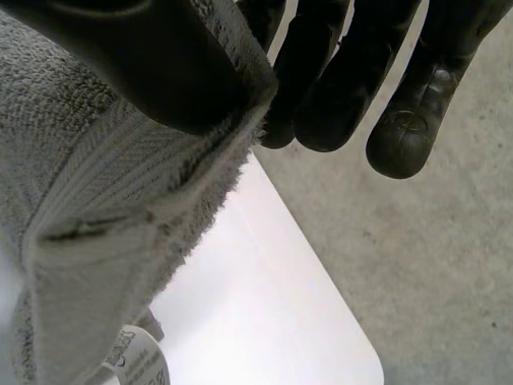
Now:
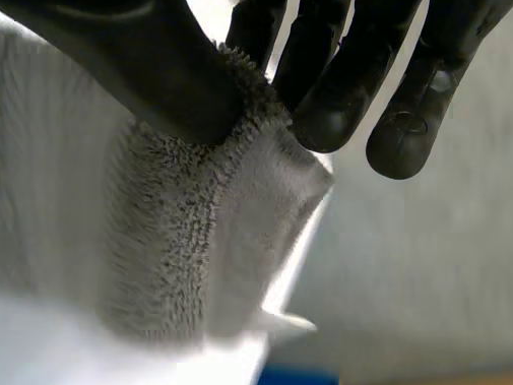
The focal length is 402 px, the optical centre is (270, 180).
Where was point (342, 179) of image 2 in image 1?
[392, 372]
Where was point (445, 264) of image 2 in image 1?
out of view
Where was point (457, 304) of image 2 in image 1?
out of view
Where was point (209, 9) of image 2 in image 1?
[275, 224]
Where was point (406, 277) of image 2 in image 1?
out of view
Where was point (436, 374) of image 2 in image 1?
out of view
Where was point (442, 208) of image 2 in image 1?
out of view
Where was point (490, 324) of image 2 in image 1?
out of view
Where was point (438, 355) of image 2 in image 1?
out of view
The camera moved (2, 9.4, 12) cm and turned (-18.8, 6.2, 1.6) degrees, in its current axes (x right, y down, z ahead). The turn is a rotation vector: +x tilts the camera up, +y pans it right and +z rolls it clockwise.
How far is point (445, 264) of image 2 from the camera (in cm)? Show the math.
Match in image 1: out of view, so can't triangulate
Depth ≈ 72.8 cm
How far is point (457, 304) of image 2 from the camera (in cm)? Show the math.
Match in image 1: out of view, so can't triangulate
Depth ≈ 75.7 cm
